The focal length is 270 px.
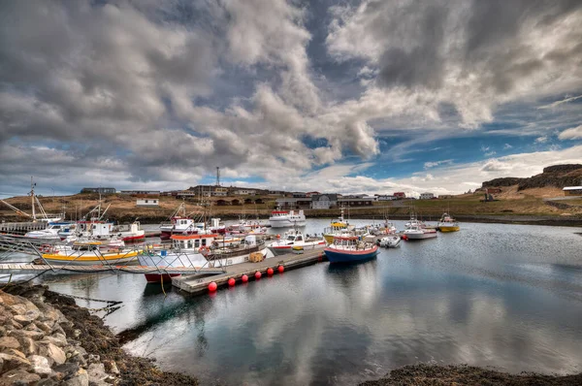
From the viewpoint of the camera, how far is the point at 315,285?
2534cm

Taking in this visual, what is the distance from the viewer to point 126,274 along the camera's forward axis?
28.4 m

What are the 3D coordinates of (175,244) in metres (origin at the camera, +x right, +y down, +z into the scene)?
(-11.02, 4.93, 25.39)

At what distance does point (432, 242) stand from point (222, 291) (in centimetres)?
4362

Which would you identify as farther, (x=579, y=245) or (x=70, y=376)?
(x=579, y=245)

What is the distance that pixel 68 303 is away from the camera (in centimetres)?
1753

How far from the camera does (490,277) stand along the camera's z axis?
27.3 metres

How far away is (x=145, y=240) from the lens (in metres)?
52.9

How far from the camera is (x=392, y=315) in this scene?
1812cm

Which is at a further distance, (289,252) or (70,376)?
(289,252)

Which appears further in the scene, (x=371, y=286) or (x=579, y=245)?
(x=579, y=245)

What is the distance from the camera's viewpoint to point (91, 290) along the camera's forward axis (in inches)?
923

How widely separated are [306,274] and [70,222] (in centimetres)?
5459

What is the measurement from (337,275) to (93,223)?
139 feet

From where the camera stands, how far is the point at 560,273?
2794 cm

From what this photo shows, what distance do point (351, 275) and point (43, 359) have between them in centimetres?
2600

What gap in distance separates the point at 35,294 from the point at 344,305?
19.5 metres

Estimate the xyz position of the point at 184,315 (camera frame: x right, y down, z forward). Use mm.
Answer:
(-7274, 8403, 18297)

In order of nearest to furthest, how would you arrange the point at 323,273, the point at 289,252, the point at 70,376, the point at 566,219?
the point at 70,376
the point at 323,273
the point at 289,252
the point at 566,219

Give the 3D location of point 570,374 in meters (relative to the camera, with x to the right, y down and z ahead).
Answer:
(11.66, 7.58, 11.13)

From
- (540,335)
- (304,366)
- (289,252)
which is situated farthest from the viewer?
(289,252)

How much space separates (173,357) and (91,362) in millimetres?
4624

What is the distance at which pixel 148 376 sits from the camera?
10.2 meters
